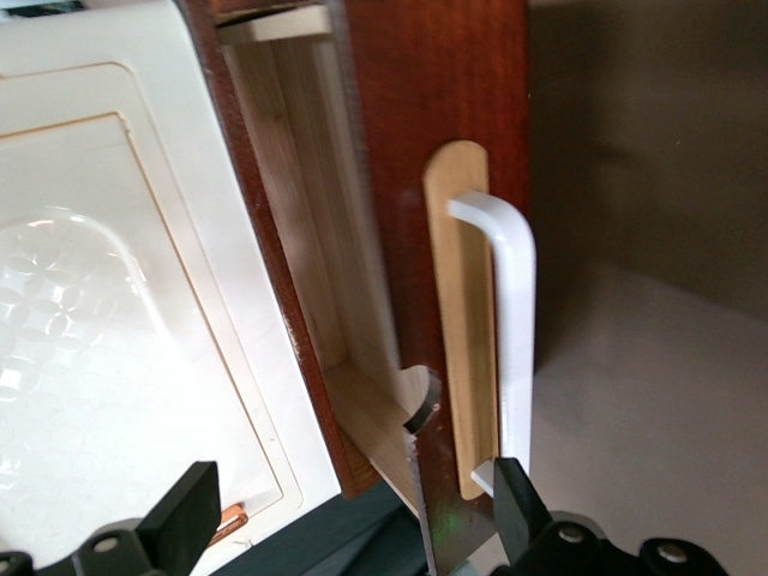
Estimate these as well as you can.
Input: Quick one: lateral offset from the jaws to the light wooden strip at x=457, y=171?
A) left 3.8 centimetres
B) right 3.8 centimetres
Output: B)
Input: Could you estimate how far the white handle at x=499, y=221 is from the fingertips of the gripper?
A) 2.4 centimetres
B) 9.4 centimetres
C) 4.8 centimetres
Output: B)
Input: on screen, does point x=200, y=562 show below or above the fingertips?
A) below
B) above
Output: A)
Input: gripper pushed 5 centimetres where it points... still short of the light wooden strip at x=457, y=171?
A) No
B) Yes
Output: A)
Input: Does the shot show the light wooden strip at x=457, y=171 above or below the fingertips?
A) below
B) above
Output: B)
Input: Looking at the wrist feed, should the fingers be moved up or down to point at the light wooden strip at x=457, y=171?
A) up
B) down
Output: A)
